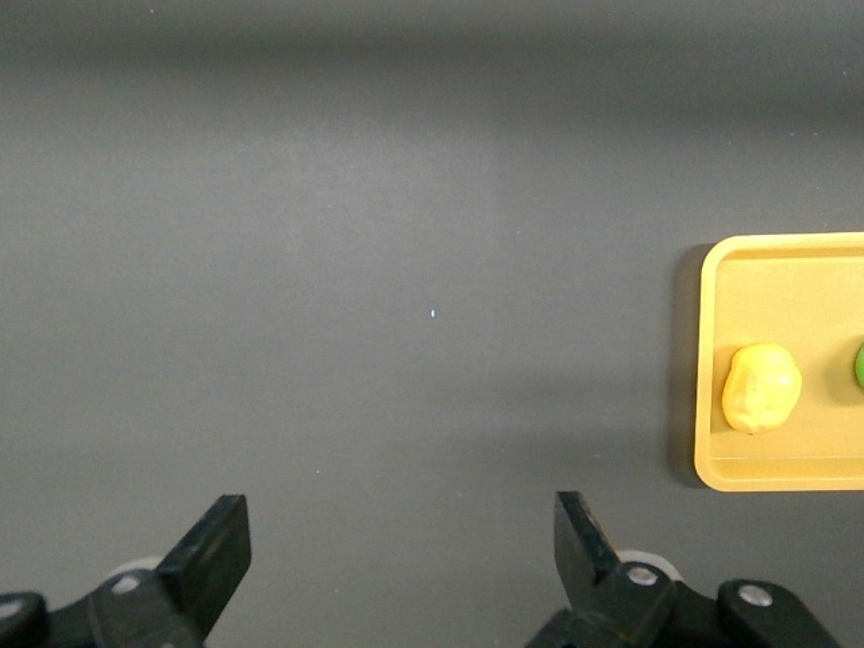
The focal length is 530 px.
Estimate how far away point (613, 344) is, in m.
0.549
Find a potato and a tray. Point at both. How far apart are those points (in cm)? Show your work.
Potato: at (759, 388), depth: about 50.2 cm
Tray: at (768, 276), depth: about 53.3 cm
Gap in the image plane: about 11.5 cm
Depth gap = 53.3 - 50.2 = 3.1 cm
Distance = sqrt(gap in the image plane^2 + depth gap^2) = sqrt(11.5^2 + 3.1^2) = 11.9 cm
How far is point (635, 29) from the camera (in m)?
0.510
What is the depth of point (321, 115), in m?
0.530
